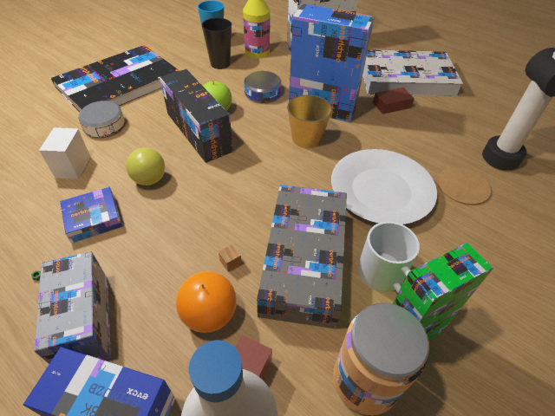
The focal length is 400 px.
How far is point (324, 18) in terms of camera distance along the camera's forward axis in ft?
2.411

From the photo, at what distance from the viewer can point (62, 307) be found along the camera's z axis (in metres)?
0.492

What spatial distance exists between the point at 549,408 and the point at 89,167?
81.2 centimetres

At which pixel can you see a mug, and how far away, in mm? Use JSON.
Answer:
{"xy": [392, 249], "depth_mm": 624}

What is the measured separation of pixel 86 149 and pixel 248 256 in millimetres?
390

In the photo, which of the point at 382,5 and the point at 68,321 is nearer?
the point at 68,321

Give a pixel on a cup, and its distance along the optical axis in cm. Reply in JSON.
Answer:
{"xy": [218, 42], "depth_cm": 93.4}

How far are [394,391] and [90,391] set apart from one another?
1.058 ft

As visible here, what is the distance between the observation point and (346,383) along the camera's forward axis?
45.4cm

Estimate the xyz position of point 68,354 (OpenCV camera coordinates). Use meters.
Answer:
(-0.238, 0.168, 0.456)

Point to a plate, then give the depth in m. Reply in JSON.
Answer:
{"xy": [384, 186], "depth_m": 0.736}

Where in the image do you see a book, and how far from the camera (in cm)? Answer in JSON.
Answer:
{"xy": [114, 78], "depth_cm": 91.6}

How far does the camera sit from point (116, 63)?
3.141 ft

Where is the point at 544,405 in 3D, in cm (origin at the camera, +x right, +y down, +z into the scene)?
(33.4, 24.7, 50.0)

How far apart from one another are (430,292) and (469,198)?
0.383 m

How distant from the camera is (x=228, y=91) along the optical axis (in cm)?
84.3

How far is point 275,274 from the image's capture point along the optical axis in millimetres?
550

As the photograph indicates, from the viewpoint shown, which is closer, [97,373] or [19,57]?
[97,373]

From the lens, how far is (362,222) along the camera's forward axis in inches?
26.98

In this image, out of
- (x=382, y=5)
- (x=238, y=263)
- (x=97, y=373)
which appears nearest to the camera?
(x=97, y=373)

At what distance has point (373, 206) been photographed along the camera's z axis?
2.308ft
